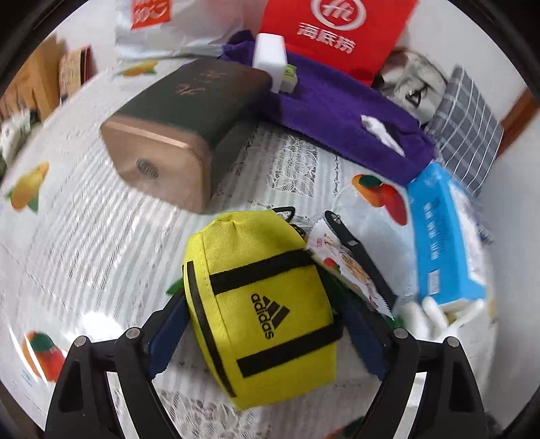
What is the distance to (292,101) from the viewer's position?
6.54 inches

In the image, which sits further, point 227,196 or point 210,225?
point 227,196

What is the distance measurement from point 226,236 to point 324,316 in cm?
6.7

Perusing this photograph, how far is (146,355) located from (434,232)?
9.48 inches

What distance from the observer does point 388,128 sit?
0.279 metres

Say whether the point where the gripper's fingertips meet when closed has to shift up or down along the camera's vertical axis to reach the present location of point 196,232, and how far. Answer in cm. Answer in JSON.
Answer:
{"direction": "up", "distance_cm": 3.7}

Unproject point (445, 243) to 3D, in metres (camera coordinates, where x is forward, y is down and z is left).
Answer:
(0.141, 0.009, -0.167)

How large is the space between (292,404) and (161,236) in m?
0.142

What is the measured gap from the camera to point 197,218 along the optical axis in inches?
5.44

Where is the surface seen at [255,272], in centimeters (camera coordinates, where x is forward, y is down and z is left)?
(10.3, 1.9, 0.6)

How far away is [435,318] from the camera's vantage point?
0.382 feet

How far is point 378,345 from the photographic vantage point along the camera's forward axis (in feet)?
0.208

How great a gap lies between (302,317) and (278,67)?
0.684 ft

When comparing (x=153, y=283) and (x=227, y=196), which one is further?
(x=227, y=196)

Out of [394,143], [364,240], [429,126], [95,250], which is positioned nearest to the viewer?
[95,250]

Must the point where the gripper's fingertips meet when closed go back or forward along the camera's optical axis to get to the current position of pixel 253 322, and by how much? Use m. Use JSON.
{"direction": "back", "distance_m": 0.036}

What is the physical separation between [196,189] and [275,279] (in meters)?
0.068

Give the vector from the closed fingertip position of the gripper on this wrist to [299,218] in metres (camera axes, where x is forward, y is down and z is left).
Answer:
(0.028, -0.047, -0.026)

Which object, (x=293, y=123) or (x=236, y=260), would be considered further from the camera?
(x=293, y=123)

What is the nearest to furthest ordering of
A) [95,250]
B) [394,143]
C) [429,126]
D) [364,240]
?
1. [95,250]
2. [364,240]
3. [394,143]
4. [429,126]

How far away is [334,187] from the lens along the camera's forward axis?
0.600 ft

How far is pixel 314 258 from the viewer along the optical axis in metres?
0.113

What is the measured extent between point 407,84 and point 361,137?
27.3 centimetres

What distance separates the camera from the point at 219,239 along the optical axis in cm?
10.7

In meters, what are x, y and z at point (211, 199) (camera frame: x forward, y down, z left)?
(0.147, -0.026, 0.040)

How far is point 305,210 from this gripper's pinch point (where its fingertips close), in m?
0.071

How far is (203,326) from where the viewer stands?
9.2 centimetres
